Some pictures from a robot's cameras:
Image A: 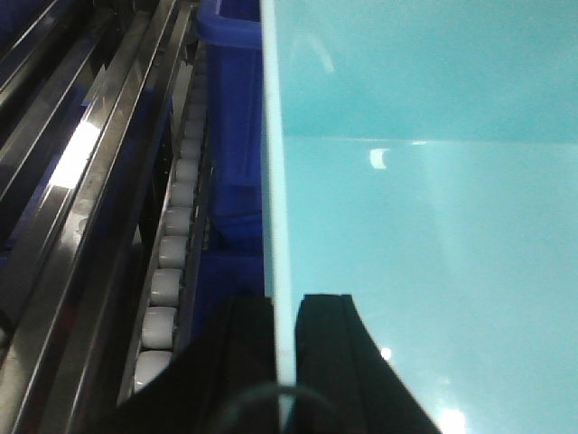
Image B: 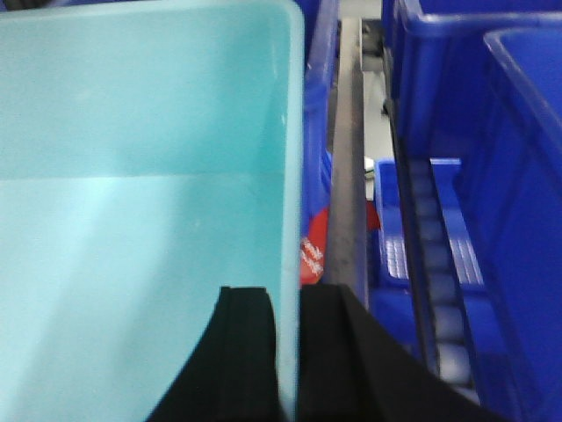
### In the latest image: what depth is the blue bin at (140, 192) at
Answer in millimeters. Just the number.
234

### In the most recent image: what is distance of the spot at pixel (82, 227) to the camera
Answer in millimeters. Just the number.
222

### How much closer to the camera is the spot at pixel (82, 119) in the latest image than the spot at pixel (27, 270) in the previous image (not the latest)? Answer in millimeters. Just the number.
146

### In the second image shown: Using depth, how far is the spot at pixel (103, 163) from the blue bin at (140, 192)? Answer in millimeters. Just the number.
24

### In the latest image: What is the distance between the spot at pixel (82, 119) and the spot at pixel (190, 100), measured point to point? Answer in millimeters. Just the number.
56

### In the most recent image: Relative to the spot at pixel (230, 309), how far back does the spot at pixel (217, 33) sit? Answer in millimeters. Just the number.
65

